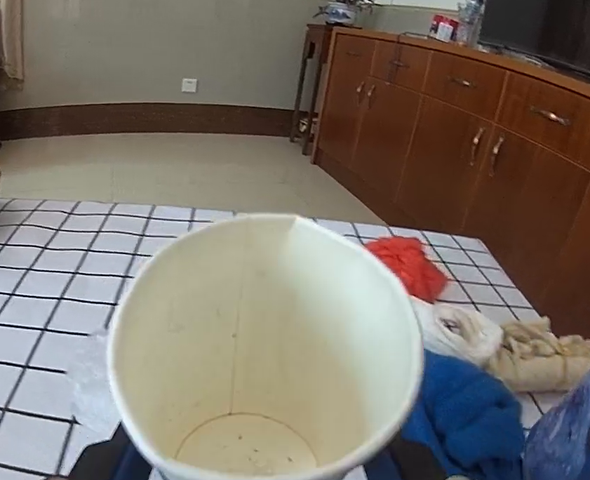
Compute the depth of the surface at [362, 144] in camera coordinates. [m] Approx. 1.89 m.
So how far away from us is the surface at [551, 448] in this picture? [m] Approx. 0.10 m.
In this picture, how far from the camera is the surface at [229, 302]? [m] Approx. 0.11 m.
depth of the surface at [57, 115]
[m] Approx. 2.19 m.
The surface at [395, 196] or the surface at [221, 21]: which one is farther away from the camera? The surface at [221, 21].
